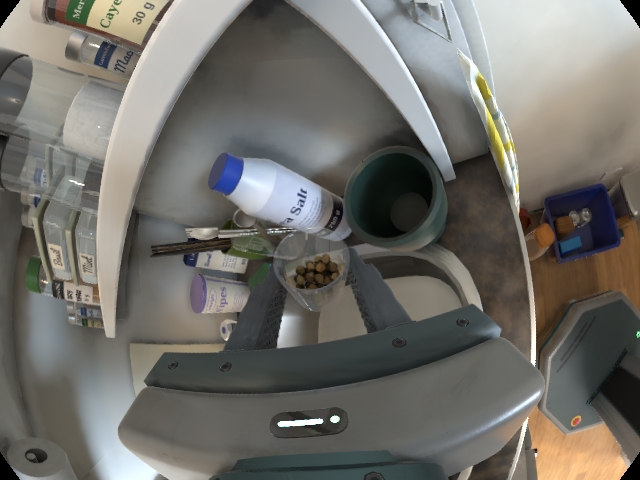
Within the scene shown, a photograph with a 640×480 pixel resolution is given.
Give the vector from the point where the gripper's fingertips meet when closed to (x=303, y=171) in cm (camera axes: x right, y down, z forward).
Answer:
(-1.8, -11.9, 10.3)

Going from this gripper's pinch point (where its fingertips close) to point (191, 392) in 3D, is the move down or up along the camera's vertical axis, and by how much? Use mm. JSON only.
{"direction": "down", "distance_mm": 24}

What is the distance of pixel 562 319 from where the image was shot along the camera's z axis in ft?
1.639

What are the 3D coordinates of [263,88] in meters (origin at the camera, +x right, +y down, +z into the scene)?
(-0.050, -0.134, 0.170)

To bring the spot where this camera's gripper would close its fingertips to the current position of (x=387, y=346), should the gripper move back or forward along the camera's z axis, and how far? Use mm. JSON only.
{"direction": "back", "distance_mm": 141}

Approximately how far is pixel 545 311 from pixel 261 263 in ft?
3.899

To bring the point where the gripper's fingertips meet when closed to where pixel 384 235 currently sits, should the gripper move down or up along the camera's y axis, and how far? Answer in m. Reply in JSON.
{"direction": "up", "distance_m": 0.030}

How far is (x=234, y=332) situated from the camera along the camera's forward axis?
10.4 centimetres

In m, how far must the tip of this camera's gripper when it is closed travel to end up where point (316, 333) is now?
0.394

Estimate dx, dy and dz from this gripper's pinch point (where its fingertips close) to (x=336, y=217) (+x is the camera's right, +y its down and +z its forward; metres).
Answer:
(0.027, -0.055, 0.108)

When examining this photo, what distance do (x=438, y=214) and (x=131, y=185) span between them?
21.9 cm

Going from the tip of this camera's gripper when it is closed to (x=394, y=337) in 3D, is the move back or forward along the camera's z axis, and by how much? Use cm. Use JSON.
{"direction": "back", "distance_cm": 13.8}

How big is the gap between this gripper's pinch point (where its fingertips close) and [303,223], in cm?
9.4

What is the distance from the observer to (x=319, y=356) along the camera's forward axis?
67mm

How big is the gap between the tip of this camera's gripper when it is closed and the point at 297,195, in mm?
92

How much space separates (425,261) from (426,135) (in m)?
0.193

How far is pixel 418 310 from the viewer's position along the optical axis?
16.22 inches

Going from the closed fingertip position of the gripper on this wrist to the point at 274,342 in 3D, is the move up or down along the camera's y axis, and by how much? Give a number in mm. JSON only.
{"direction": "down", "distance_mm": 35}

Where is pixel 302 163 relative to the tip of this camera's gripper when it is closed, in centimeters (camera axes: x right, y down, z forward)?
(-1.8, -12.4, 8.4)

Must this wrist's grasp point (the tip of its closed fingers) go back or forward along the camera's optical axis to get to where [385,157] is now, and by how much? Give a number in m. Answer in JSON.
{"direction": "forward", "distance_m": 0.028}
